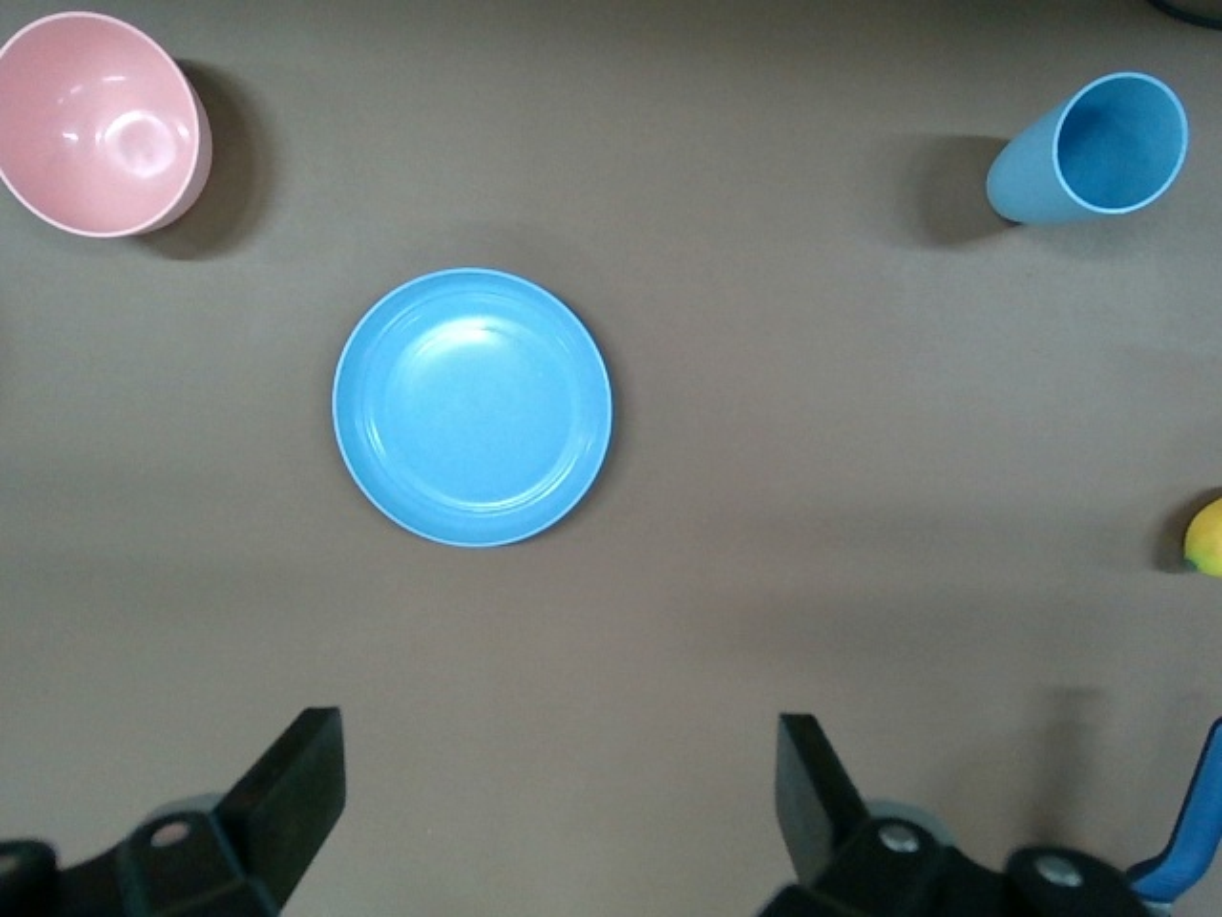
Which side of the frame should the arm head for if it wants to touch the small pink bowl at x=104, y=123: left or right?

Left.

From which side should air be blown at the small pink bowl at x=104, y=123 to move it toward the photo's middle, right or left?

Left.

